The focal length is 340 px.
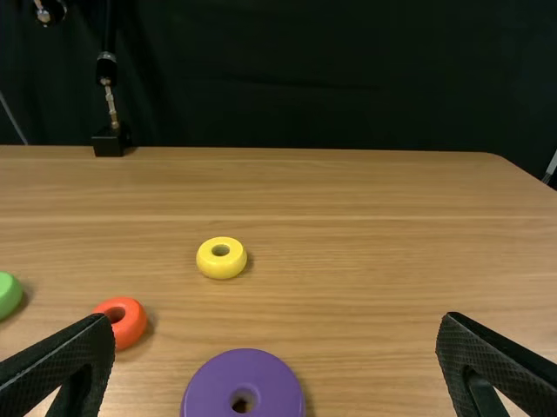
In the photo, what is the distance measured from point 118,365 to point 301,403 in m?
0.14

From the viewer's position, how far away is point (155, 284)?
317 mm

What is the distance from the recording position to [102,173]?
0.51 metres

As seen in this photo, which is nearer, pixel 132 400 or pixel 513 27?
pixel 132 400

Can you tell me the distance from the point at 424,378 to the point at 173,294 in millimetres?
216

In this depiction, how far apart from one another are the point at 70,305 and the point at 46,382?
0.859 feet

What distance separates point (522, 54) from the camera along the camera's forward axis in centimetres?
63.1

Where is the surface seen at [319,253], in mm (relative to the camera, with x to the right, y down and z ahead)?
(50, 46, 364)

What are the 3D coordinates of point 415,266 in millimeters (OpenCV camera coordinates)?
(148, 59, 350)

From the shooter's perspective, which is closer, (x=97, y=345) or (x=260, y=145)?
(x=97, y=345)

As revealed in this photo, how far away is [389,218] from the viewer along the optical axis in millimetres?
426

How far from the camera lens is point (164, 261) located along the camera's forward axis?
13.63 inches

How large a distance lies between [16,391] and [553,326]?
1.231 ft

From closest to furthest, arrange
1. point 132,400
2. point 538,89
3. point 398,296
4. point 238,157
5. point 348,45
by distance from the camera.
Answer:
point 132,400 < point 398,296 < point 238,157 < point 348,45 < point 538,89

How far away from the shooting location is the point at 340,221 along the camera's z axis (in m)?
0.42

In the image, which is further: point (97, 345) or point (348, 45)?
point (348, 45)

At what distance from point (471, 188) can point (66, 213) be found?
561mm

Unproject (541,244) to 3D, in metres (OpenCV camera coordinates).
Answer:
(0.313, 0.040, 0.389)

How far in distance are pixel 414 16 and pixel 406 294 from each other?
1.728 feet

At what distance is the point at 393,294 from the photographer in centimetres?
31.5

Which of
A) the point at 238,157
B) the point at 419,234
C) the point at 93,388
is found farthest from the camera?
the point at 238,157

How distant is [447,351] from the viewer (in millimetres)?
89

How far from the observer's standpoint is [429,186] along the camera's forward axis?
0.51 m
